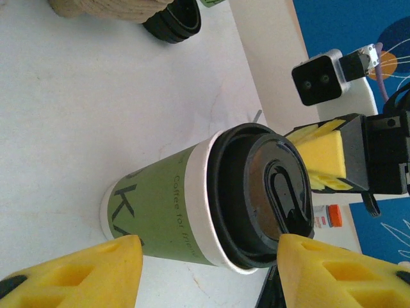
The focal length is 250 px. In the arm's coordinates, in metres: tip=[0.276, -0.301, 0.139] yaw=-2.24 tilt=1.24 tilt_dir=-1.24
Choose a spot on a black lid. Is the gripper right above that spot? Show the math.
Black lid: at (269, 193)
Going straight down, the gripper lands at: (43, 261)
Error right in the image ≈ 0.044 m
Error up in the image ≈ 0.031 m
Image right, in the arm's axes = (cos(yaw), sin(yaw)) = (cos(-2.24), sin(-2.24)) = (-0.620, -0.784)
Image up, in the arm's axes = (-sin(yaw), cos(yaw)) = (0.784, -0.620)
Move = error right × image right + error up × image up = 0.044 × (-0.620, -0.784) + 0.031 × (0.784, -0.620) = (-0.003, -0.054) m
Target = tip + move = (0.276, -0.301) + (-0.003, -0.054) = (0.273, -0.355) m
Length of the move = √((-0.003)² + (-0.054)²) = 0.054 m
Lined up (within 0.02 m)? 0.054 ≥ 0.02, so no
